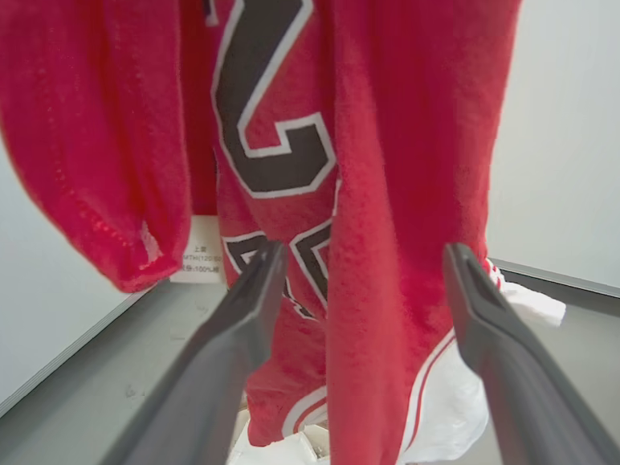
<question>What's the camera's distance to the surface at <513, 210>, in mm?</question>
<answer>approximately 589 millimetres</answer>
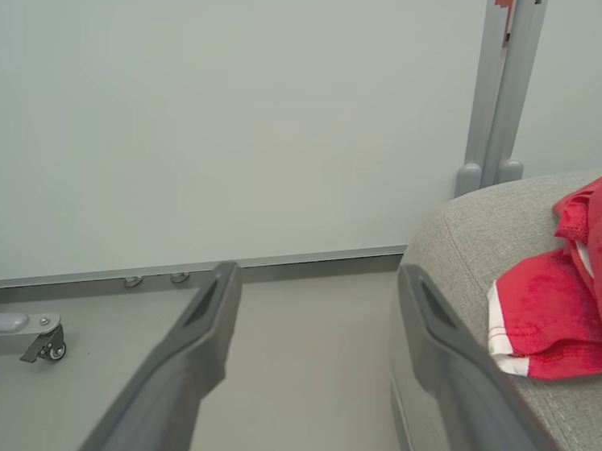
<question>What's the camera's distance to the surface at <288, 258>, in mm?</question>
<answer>approximately 745 millimetres</answer>
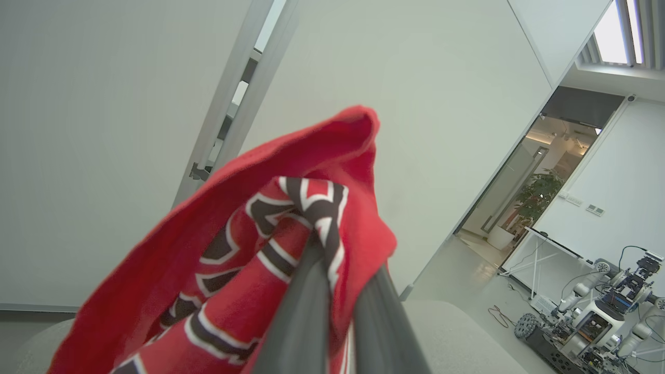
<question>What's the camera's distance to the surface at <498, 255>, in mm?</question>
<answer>approximately 3488 millimetres</answer>
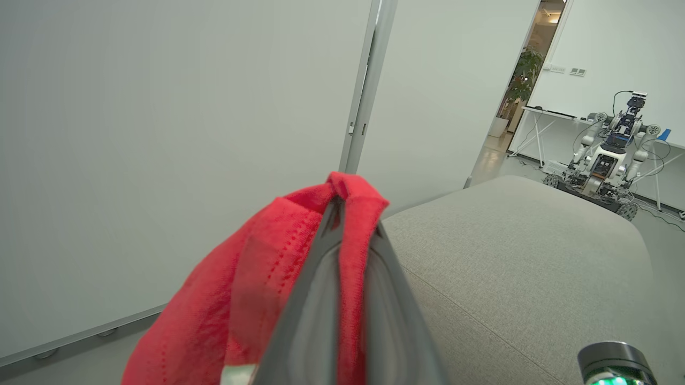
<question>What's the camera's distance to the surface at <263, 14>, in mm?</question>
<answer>approximately 458 millimetres</answer>
